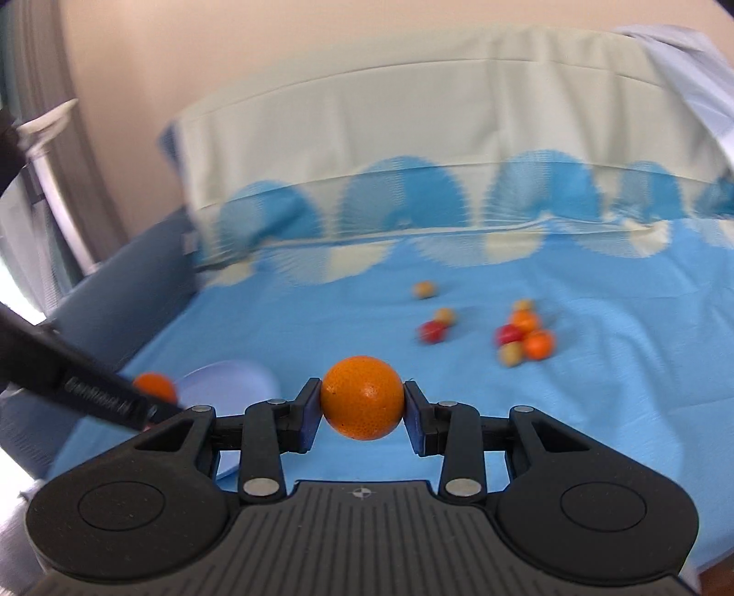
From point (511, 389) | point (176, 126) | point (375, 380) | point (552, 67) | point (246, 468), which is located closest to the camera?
point (246, 468)

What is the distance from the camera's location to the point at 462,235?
0.63m

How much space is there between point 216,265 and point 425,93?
0.59 meters

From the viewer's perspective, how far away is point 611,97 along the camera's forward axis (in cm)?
47.1

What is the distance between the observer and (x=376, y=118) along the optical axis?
59.4cm

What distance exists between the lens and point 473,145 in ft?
1.93

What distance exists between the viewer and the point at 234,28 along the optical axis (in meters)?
0.61

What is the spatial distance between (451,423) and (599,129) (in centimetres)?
72.7

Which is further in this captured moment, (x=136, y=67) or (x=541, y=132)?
(x=136, y=67)

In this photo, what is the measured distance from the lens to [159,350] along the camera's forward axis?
532mm

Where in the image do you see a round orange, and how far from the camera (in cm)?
(363, 397), 12.0 cm

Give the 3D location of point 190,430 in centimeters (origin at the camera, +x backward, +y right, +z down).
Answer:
(-7.7, -4.5, 3.2)

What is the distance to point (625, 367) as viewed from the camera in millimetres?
309

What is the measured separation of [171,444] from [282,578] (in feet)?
0.19

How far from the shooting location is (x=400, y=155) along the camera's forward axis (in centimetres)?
62.0

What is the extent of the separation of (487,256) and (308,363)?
1.152 feet

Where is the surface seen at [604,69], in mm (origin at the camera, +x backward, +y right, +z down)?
(-450, 505, -498)

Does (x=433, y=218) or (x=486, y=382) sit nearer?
(x=486, y=382)
